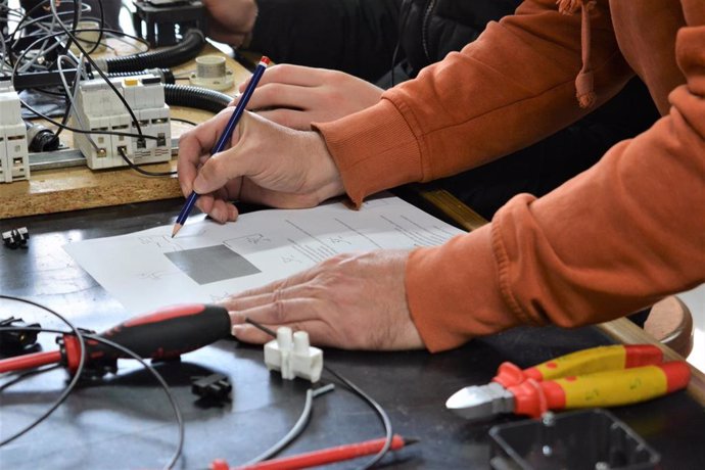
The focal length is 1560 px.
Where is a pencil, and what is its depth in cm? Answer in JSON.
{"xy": [225, 138], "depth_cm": 120.1}
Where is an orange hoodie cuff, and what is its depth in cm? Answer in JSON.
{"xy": [457, 291], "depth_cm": 100.5}
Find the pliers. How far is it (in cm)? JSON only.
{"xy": [574, 383], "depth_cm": 93.6}
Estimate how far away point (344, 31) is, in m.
1.740
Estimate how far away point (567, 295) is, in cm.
98.9
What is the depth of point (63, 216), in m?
1.188
